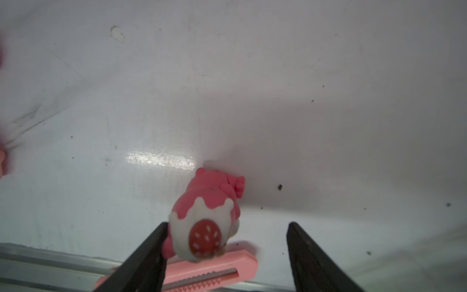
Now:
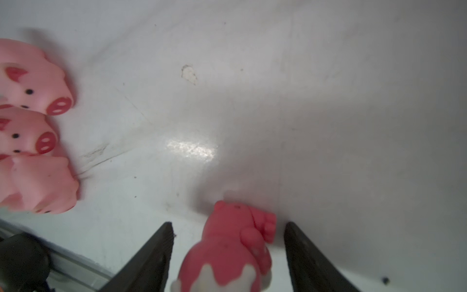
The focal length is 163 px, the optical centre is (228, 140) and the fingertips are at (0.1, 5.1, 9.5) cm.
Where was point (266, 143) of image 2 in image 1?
[186, 89]
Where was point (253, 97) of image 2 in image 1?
[171, 51]
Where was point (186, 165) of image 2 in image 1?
[122, 118]
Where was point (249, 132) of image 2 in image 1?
[172, 81]
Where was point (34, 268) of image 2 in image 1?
out of view
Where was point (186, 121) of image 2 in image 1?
[118, 76]
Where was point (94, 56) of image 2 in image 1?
[22, 17]
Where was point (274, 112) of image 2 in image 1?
[188, 62]
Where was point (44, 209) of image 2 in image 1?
out of view
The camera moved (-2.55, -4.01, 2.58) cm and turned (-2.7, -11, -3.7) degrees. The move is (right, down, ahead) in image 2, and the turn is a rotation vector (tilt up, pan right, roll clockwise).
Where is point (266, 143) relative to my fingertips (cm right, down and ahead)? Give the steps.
Match in image 1: (186, 89)
Lens distortion: small, but non-square pixels can throw off triangulation
Depth: about 8.7 cm
Right of the camera = (x - centre x) * depth / focal length = (266 - 228) * 8.7 / 163 = 2.0 cm
Down from the camera = (y - centre y) * depth / focal length = (143 - 140) * 8.7 / 163 = 0.2 cm
From the fingertips = (right, down, depth) - fingertips = (2.0, 0.2, 8.7) - (0.1, 5.1, 9.5) = (1.9, -4.9, -0.8) cm
Between the fingers? no
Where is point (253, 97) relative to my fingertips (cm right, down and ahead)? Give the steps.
Match in image 1: (171, 51)
Lens distortion: small, but non-square pixels can throw off triangulation
Depth: about 8.3 cm
Right of the camera: about 1.3 cm
Down from the camera: about -2.0 cm
From the fingertips = (right, down, depth) - fingertips = (1.3, -2.0, 8.3) - (0.1, 5.1, 9.5) = (1.2, -7.1, -1.2) cm
Between the fingers? no
